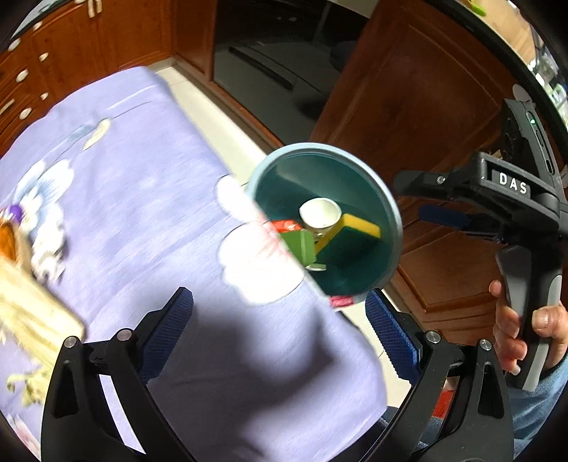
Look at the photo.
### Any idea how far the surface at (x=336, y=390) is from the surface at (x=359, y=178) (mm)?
300

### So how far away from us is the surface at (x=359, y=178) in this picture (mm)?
330

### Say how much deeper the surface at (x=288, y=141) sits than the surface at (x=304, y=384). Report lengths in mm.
546

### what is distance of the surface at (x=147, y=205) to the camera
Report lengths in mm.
164

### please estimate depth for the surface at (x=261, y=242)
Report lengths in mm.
175

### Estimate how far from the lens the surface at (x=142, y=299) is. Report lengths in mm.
137

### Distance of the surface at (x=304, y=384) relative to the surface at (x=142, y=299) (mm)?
141

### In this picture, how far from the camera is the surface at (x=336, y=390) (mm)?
141

